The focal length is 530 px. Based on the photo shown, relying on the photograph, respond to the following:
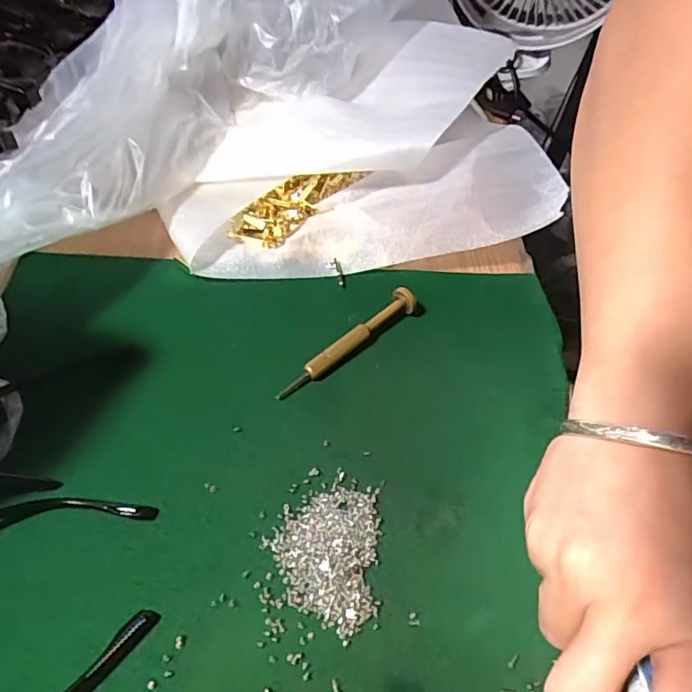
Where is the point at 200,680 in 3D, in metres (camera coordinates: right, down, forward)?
(-0.053, 0.122, 0.195)

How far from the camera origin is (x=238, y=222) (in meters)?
0.34

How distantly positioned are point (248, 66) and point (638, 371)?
1.044ft

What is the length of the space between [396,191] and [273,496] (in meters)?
0.21

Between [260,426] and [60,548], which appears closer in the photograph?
[60,548]

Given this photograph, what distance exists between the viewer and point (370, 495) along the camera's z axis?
0.24 metres

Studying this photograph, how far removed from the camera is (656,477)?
17.4cm

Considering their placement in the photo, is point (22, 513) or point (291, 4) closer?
point (22, 513)

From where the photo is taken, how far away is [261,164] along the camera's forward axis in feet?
1.13

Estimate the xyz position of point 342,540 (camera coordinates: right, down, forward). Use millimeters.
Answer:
(-1, 82, 223)

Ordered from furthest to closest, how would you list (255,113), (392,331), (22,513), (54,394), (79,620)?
(255,113)
(392,331)
(54,394)
(22,513)
(79,620)

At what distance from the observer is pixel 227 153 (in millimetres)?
353

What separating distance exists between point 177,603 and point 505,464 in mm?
155

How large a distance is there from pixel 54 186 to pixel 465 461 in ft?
0.83

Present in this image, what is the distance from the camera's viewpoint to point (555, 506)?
0.614 ft

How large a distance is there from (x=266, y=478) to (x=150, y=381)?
82mm

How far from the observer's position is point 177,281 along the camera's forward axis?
31.0cm

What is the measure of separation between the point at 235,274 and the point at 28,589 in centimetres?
18.2

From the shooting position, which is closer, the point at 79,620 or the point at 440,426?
the point at 79,620

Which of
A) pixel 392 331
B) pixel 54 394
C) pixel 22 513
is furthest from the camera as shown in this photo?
pixel 392 331

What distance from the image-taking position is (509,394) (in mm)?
279

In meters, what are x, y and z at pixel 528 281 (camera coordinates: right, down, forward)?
(0.111, -0.039, 0.324)

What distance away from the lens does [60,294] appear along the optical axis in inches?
11.74
